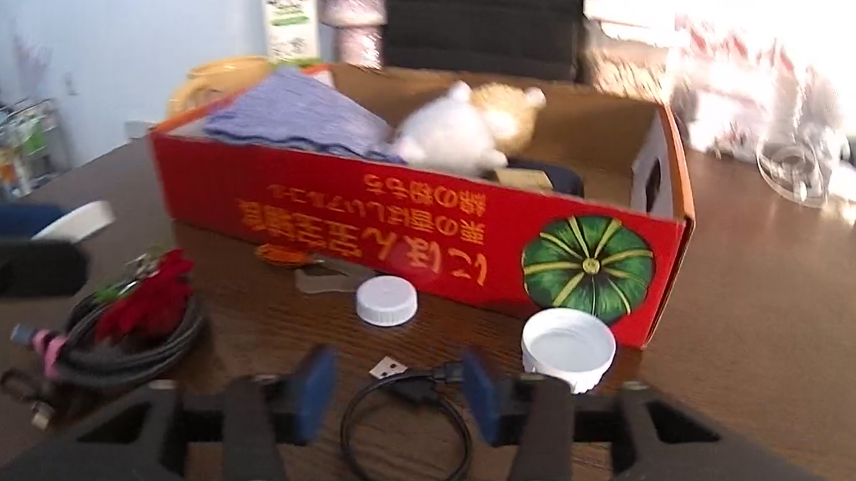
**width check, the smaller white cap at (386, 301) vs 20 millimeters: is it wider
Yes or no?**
yes

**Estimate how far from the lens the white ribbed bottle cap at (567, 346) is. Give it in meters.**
0.189 meters

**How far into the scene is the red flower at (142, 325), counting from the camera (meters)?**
0.196 meters

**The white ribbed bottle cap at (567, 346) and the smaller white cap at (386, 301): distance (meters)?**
0.088 meters

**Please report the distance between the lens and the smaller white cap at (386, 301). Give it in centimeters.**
22.9 centimeters

